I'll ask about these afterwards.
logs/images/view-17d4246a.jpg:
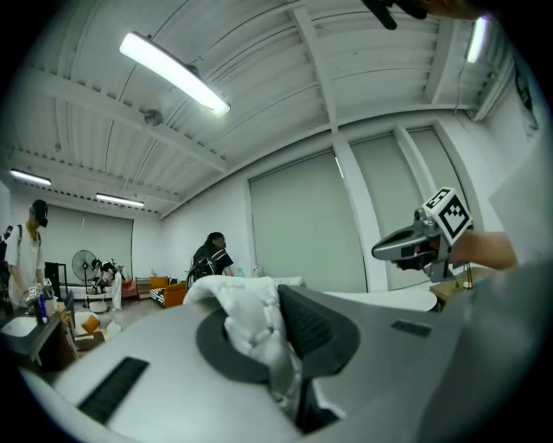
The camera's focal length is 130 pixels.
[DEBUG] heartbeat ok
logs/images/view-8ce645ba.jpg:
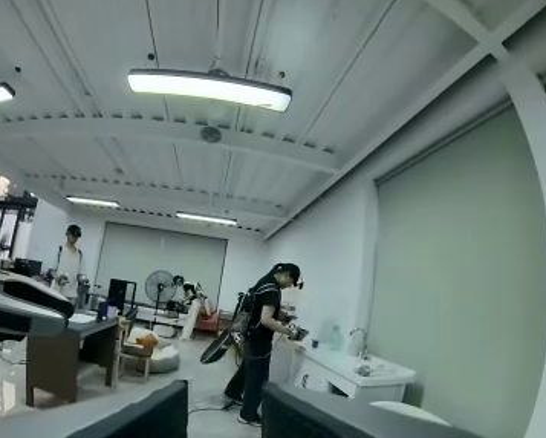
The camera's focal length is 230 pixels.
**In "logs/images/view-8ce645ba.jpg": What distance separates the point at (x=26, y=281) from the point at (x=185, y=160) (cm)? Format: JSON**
{"result_cm": 315}

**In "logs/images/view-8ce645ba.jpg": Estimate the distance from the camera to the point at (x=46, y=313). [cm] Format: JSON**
{"result_cm": 16}

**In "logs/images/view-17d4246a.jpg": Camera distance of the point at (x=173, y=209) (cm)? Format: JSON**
{"result_cm": 325}

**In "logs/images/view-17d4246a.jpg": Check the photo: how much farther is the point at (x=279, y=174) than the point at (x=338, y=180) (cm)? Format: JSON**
{"result_cm": 45}

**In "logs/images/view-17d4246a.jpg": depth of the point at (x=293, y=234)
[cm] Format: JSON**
{"result_cm": 187}

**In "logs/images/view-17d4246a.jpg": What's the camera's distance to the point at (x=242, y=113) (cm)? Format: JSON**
{"result_cm": 135}

